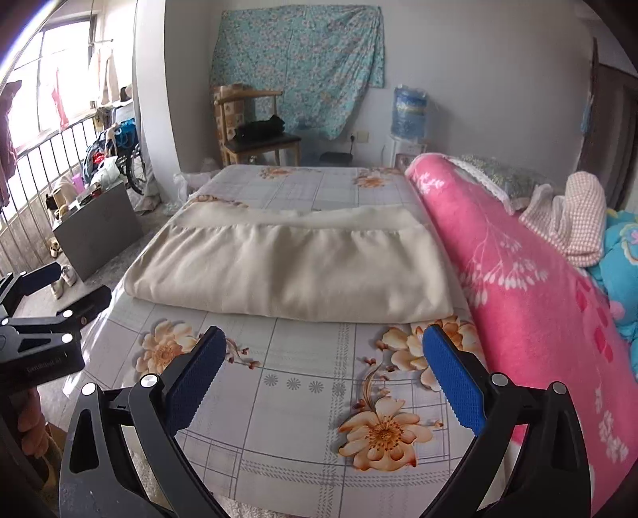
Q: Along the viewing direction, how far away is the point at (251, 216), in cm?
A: 42 centimeters
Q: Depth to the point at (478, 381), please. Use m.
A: 0.06 meters
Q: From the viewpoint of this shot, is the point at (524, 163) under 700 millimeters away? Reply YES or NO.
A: NO
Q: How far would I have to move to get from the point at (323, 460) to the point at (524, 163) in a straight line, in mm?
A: 2640 millimeters
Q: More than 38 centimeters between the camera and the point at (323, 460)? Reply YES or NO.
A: NO
